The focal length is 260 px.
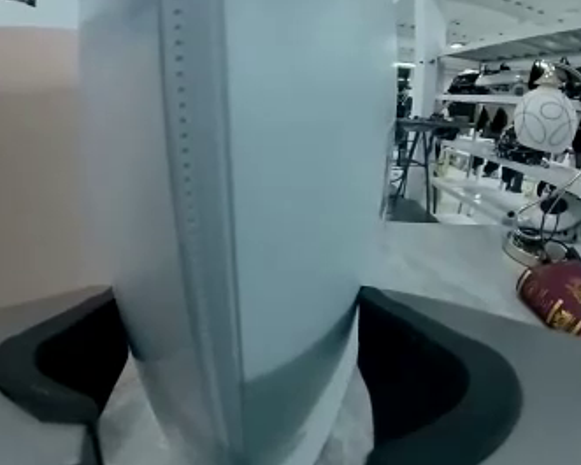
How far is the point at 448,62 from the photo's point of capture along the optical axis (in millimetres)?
2156

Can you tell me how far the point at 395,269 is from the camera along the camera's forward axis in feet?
1.62

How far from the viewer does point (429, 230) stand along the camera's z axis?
652mm

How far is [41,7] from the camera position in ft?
6.54
